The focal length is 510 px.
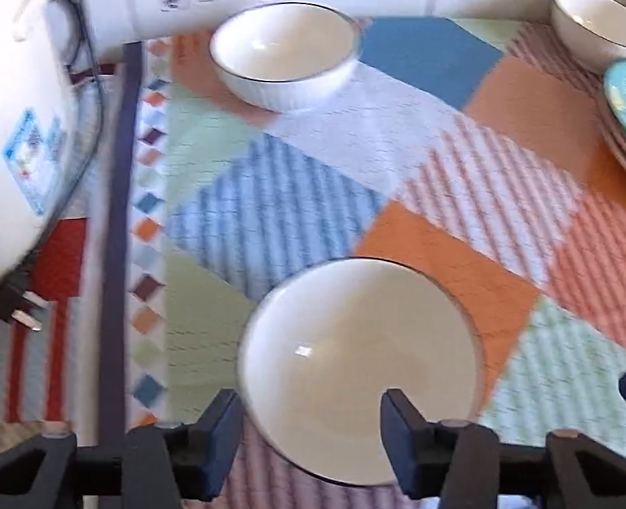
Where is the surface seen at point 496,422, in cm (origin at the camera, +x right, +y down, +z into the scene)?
(11.0, 9.9, 28.2)

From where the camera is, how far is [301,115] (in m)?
0.426

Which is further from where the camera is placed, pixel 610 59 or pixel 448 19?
pixel 448 19

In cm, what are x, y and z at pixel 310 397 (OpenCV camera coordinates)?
(-0.1, 7.4, 25.9)

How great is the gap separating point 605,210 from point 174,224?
338 millimetres

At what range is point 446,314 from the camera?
262mm

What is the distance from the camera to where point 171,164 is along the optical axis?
1.287 ft

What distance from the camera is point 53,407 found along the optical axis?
11.49 inches

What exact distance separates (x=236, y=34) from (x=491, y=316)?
307 millimetres

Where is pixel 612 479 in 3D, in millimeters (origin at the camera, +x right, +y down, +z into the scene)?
(55, 40, 75)

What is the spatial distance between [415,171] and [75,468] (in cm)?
34.6

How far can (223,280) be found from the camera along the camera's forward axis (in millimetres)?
339

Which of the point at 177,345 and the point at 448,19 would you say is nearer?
the point at 177,345

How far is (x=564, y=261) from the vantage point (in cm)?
34.2

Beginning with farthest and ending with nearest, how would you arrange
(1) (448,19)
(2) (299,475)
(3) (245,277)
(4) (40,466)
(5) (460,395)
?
(1) (448,19), (3) (245,277), (2) (299,475), (5) (460,395), (4) (40,466)

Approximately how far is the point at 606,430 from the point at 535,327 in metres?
0.085

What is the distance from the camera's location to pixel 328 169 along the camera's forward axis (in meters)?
0.390

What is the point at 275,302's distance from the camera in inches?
10.45

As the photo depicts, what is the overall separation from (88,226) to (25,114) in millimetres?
104

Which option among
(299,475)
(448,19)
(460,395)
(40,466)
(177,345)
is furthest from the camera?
(448,19)

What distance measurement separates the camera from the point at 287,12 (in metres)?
0.426

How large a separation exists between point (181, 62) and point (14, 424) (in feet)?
1.162
